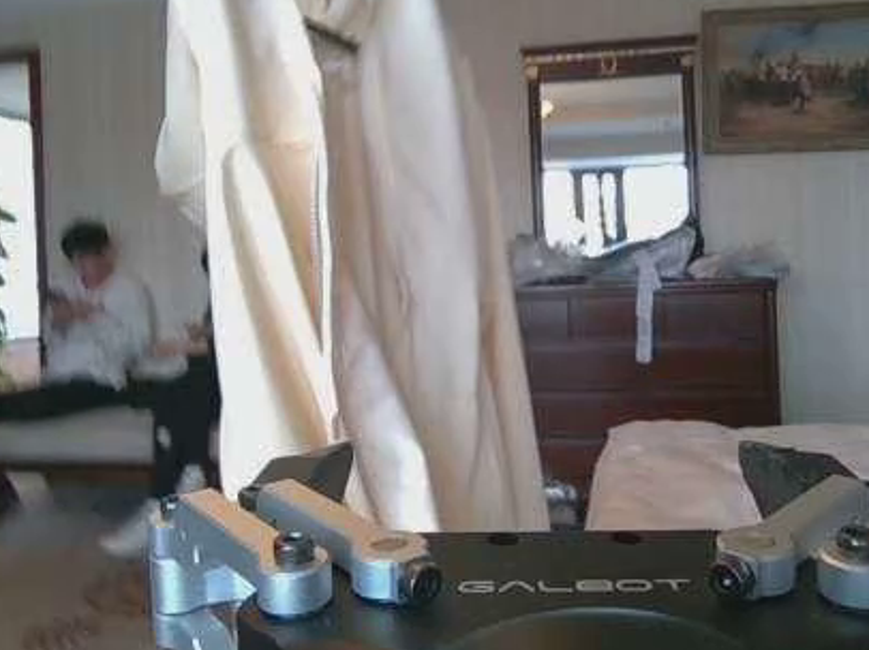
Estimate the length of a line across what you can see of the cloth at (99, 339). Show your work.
Actual span ≈ 42.6 cm
Opposite edges: (99, 287), (99, 381)
Span in the image = 381 - 287 = 94 px
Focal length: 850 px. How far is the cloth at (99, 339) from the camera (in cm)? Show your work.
Depth = focal length · actual span / span in the image = 850 · 42.6 / 94 = 385.2 cm
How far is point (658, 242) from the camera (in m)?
3.25
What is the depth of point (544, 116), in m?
3.66
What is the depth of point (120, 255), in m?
4.04
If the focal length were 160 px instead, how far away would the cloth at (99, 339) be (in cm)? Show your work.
Depth = focal length · actual span / span in the image = 160 · 42.6 / 94 = 72.5 cm
